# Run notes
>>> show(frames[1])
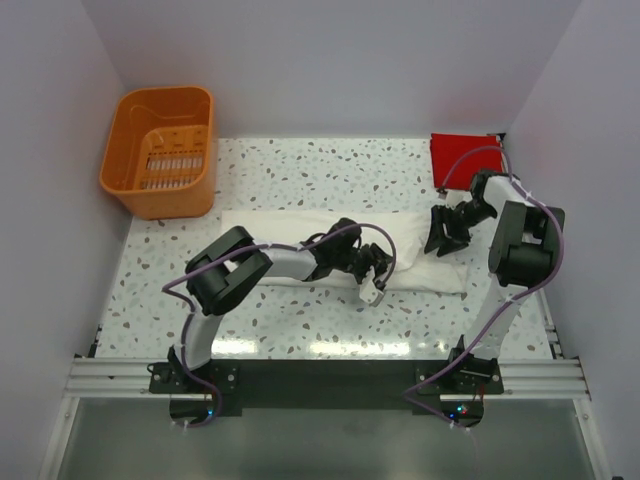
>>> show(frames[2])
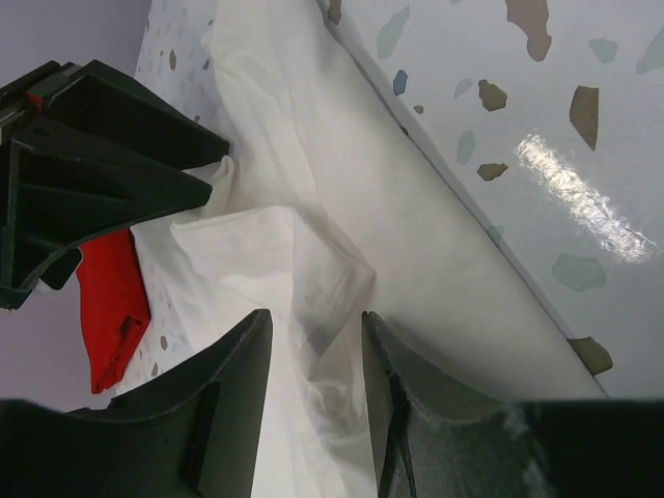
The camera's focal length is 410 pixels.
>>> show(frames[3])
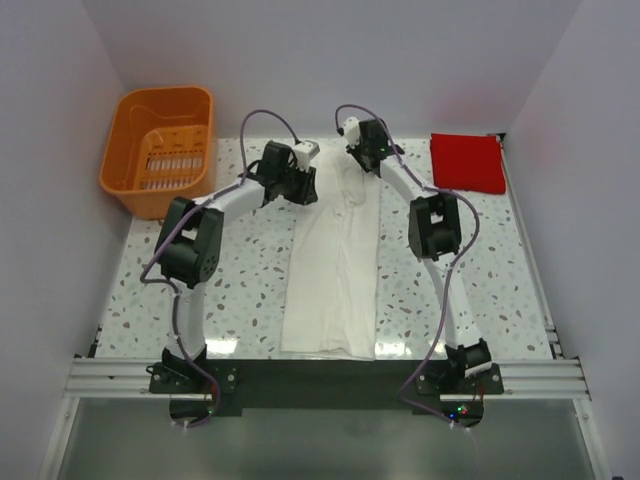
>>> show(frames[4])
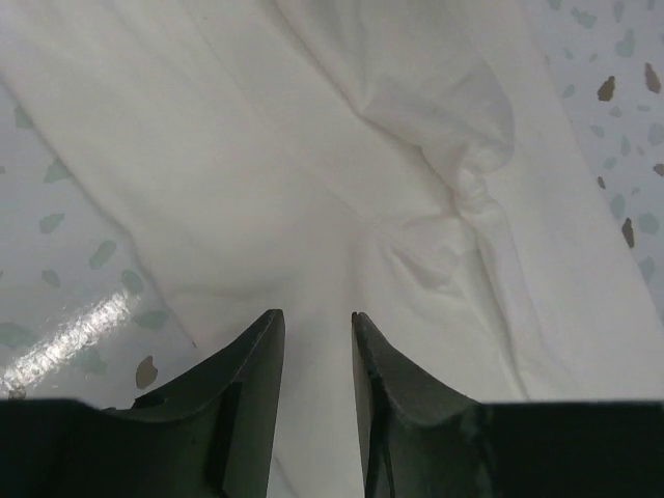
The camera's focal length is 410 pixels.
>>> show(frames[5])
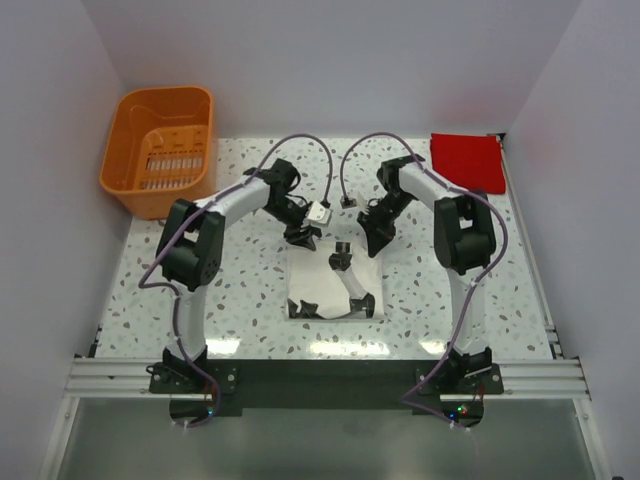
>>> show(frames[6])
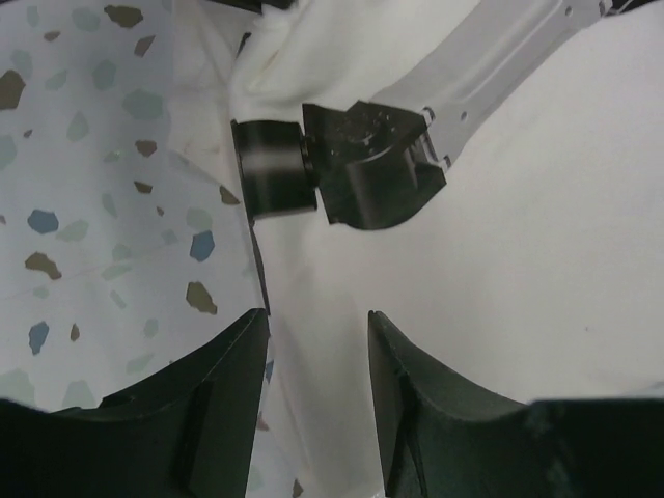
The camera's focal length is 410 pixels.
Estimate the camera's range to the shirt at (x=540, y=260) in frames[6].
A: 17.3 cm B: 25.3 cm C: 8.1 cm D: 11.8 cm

A

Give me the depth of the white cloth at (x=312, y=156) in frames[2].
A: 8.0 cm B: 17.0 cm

B

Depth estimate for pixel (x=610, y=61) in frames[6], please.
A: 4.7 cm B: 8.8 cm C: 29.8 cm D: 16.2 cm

D

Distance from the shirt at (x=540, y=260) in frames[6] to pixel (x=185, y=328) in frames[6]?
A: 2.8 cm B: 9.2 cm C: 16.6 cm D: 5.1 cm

C

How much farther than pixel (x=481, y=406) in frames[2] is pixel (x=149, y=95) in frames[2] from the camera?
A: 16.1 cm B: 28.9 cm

A

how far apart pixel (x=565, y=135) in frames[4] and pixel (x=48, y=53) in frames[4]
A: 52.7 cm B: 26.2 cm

B

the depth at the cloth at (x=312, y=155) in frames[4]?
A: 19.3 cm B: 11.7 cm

A

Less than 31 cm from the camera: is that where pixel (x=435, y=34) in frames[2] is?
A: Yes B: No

A

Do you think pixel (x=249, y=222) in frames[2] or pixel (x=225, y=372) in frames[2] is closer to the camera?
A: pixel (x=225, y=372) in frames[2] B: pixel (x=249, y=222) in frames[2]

A

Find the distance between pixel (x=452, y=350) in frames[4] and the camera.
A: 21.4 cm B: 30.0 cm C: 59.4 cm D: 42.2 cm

A

